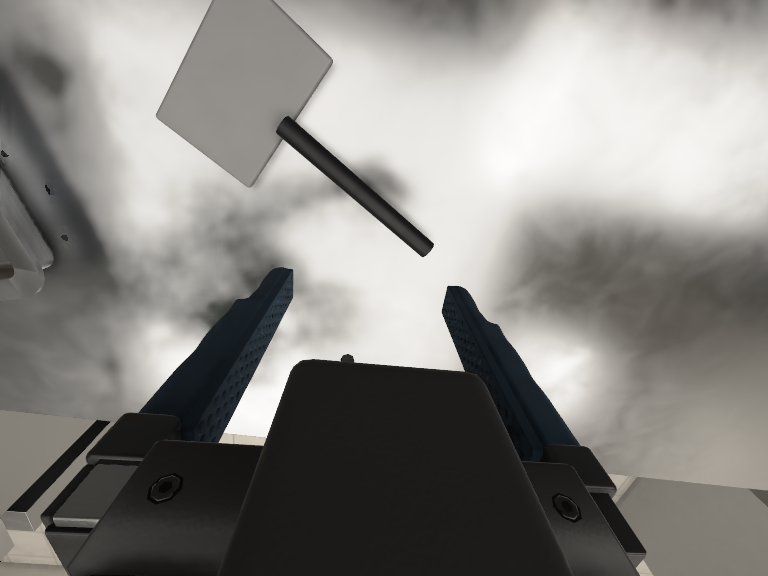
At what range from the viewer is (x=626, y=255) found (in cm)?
33.5

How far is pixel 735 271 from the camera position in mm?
347

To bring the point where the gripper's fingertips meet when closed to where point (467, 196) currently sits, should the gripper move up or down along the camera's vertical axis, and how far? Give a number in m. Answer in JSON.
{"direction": "up", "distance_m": 0.091}

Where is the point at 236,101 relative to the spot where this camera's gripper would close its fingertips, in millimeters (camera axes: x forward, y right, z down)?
(89, -114, -155)

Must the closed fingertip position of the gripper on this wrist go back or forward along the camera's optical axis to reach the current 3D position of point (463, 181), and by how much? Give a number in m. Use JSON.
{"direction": "forward", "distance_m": 0.129}

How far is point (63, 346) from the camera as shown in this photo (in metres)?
0.362

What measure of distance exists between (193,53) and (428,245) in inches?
9.64

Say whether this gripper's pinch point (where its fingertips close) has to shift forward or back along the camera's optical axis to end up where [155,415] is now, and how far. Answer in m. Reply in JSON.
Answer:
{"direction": "back", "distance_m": 0.099}

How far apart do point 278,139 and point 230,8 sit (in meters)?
0.091

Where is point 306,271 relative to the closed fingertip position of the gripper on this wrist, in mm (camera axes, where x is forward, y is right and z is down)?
(163, -75, -19)

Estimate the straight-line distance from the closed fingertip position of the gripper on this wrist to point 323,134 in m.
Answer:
0.181

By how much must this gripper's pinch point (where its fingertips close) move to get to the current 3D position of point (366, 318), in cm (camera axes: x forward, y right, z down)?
(19.0, -1.3, 3.3)

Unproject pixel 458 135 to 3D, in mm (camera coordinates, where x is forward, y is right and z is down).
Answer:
(281, 67, -137)

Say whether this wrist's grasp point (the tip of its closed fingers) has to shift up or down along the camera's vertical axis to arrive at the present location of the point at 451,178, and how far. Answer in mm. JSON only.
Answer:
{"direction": "up", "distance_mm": 105}

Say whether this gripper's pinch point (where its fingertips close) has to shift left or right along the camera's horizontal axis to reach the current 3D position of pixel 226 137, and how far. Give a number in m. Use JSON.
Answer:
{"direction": "left", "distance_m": 0.128}

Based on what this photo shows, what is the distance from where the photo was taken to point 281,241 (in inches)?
12.49

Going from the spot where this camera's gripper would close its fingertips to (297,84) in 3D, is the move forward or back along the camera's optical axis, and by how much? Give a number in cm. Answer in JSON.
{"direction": "forward", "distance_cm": 8.6}

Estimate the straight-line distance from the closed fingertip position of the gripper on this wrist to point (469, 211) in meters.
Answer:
0.186

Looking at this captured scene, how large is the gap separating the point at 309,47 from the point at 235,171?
0.386 feet

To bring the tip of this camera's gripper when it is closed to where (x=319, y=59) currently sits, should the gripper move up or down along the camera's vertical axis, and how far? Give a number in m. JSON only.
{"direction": "up", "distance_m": 0.182}
